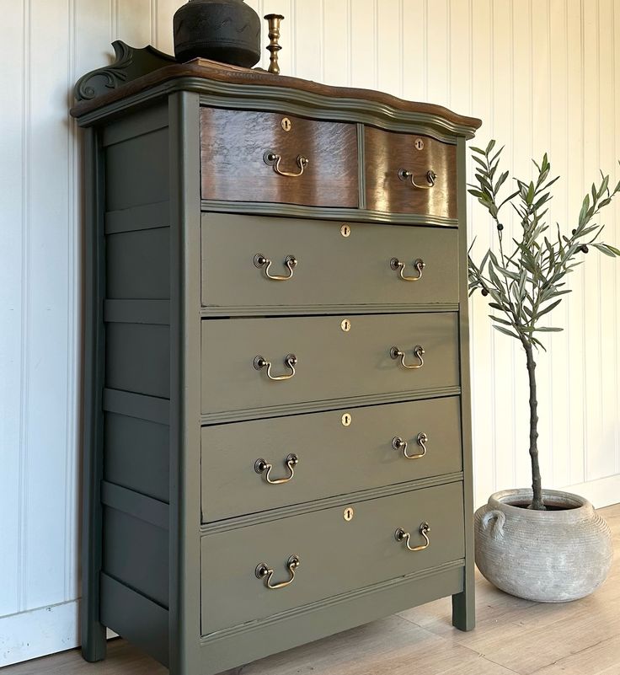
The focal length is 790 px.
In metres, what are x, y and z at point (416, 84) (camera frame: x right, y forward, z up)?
(0.37, 2.76, 0.88)

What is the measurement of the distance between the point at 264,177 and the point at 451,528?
1070 mm

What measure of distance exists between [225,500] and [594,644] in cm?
111

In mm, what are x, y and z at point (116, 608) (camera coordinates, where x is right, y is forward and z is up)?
(-470, 1921, -658)

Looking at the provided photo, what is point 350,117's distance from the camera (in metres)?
1.84

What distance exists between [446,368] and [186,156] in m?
0.91

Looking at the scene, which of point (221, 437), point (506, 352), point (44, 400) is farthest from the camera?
point (506, 352)

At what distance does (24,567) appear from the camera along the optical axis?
6.55ft

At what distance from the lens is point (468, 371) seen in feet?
7.11

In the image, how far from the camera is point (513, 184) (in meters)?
3.05

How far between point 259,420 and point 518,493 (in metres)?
1.21

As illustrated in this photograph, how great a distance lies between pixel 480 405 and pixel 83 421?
1526 millimetres

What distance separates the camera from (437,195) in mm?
2068

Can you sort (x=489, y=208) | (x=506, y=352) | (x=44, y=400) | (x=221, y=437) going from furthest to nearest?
(x=506, y=352), (x=489, y=208), (x=44, y=400), (x=221, y=437)

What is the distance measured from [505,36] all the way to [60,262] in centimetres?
194

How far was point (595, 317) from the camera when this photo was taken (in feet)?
11.1

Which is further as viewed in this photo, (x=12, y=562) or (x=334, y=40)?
(x=334, y=40)

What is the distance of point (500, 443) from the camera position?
9.95ft

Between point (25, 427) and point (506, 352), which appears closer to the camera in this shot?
point (25, 427)

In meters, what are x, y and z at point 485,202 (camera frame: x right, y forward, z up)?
(0.54, 2.45, 0.42)

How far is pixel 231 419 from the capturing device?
1.71 metres

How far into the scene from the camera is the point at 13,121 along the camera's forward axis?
6.38 ft

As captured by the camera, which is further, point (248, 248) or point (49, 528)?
point (49, 528)
